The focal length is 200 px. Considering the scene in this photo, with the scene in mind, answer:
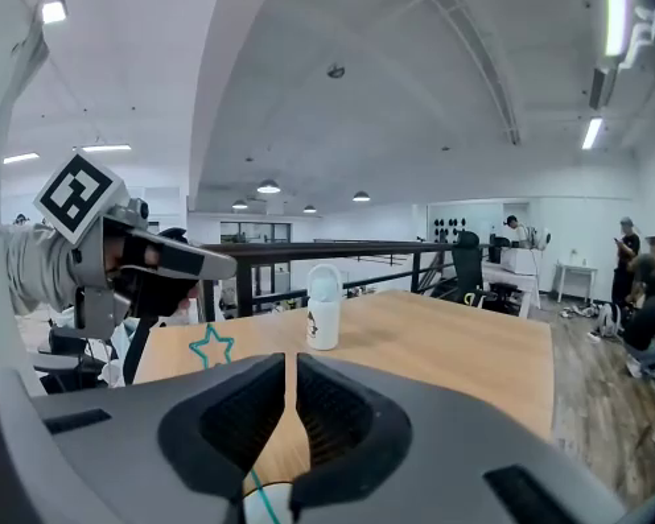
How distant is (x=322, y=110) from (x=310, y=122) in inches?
15.61

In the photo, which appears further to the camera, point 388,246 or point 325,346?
point 388,246

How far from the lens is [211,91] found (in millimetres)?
998

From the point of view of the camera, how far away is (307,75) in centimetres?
219.1

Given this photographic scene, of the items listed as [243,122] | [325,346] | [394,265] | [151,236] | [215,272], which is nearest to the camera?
[151,236]

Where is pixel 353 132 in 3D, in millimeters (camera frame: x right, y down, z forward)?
(630, -2749, 3838)

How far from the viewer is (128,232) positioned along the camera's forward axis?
114mm

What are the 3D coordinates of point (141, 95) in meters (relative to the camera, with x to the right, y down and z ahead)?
(-2.696, -2.592, 1.635)

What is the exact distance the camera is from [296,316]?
713 millimetres

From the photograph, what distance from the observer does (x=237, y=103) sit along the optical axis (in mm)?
2520

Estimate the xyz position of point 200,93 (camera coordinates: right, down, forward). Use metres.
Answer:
(-0.865, -1.237, 0.972)

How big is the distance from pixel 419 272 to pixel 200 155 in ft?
9.189

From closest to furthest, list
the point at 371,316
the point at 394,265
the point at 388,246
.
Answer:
the point at 371,316
the point at 388,246
the point at 394,265

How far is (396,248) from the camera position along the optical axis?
1374mm

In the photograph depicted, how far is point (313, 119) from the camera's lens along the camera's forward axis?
10.784ft

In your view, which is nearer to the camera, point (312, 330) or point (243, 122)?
point (312, 330)

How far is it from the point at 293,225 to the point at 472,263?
561.5cm

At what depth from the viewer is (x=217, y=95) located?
1054 mm

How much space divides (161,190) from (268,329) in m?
5.949

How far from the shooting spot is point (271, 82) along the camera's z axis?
2231 mm

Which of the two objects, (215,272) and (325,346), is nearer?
(215,272)

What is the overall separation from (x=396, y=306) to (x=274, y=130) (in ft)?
13.435

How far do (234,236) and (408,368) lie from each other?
645.3 centimetres
